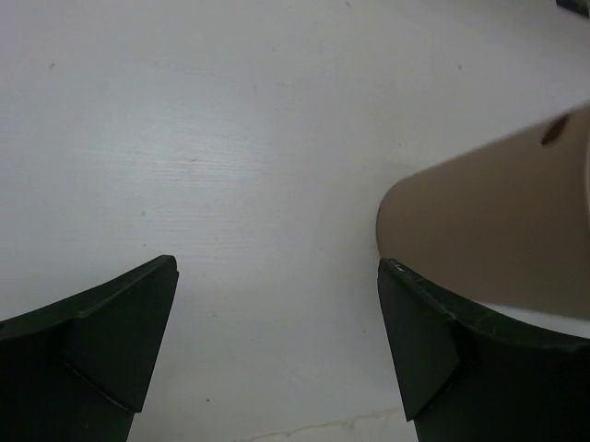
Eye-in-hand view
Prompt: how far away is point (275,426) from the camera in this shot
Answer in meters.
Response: 0.383

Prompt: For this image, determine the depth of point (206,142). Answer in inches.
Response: 15.1

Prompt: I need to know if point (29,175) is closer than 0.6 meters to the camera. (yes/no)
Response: yes

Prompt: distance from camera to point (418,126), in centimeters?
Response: 50.6

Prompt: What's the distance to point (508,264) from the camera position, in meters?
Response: 0.276

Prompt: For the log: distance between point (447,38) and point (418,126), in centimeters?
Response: 16.6

